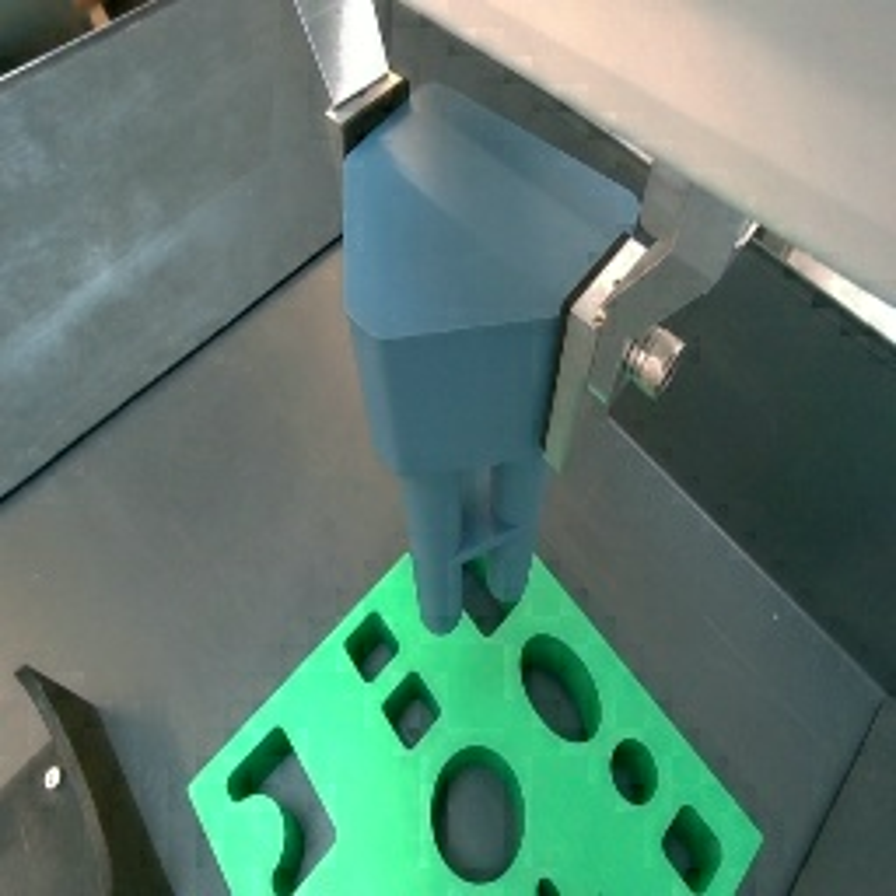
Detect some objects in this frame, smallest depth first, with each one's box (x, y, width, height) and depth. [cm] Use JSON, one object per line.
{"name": "green board with holes", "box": [189, 556, 574, 340], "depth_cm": 30.6}
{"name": "black plastic part", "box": [0, 665, 172, 231], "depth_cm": 34.6}

